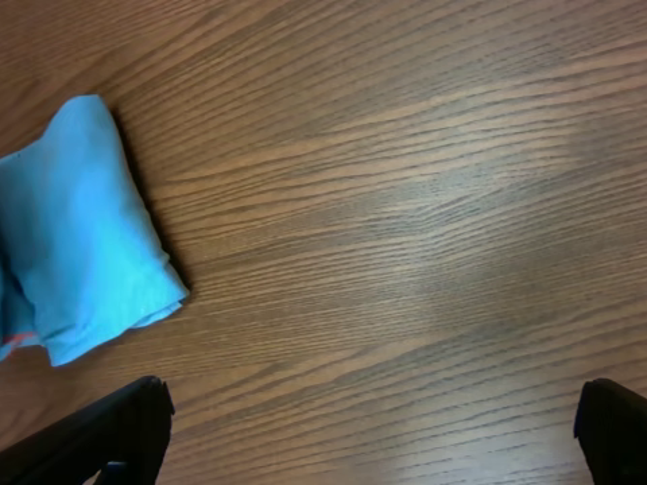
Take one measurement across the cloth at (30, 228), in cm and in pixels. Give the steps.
Real span ≈ 17.1 cm
Edges: (1, 159), (84, 352)
Span in pixels = √((84 - 1)² + (352 - 159)²) = 210 px
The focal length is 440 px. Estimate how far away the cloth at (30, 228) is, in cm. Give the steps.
Distance from the camera = focal length · real span / span in pixels = 440 · 17.1 / 210 = 35.8 cm
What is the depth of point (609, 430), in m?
0.08
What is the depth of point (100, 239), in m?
0.32
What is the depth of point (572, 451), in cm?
29.3
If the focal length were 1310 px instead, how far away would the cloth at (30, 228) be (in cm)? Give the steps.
Distance from the camera = focal length · real span / span in pixels = 1310 · 17.1 / 210 = 106.7 cm
